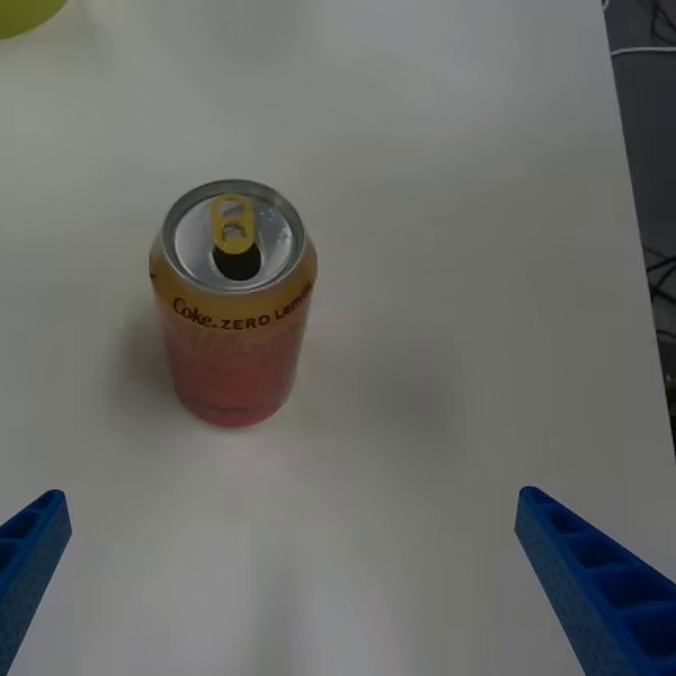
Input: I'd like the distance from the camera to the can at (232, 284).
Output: 223 millimetres
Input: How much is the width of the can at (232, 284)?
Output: 62 millimetres
